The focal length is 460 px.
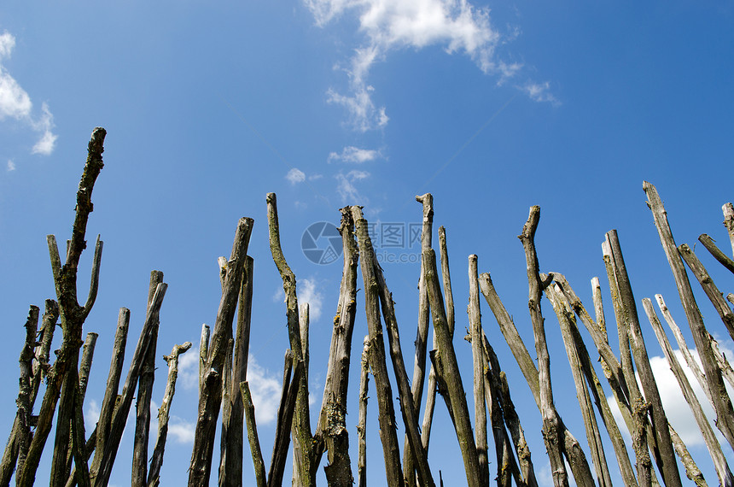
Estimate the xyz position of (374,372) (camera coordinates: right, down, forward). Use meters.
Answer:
(0.04, 0.71, 2.55)

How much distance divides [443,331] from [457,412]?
0.45m

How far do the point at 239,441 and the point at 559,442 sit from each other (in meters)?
1.74

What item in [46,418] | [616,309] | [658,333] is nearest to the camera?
[46,418]

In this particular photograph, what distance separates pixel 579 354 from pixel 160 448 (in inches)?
108

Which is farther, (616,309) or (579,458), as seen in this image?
(616,309)

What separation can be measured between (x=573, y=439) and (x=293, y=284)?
1.79 m

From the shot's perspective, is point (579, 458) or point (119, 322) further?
point (119, 322)

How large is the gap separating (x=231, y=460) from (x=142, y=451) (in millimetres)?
822

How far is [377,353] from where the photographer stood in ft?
8.38

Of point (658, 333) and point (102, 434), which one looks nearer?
point (102, 434)

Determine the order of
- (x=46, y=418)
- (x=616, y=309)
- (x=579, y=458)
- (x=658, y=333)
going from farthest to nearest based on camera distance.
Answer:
(x=658, y=333), (x=616, y=309), (x=579, y=458), (x=46, y=418)

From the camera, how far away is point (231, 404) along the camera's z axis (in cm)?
253

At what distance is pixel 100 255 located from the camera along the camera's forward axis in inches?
97.3

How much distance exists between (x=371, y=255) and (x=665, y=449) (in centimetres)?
191

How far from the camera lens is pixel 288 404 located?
233 cm

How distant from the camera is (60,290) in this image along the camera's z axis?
199cm

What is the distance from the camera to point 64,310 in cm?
192

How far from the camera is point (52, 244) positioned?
265cm

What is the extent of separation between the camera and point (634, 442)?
2.52 m

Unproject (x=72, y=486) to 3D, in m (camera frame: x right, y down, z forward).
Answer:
(-1.62, 1.33, 2.55)

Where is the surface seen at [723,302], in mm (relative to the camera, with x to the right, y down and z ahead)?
(2372, 389, 3084)

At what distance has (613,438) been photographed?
2635mm
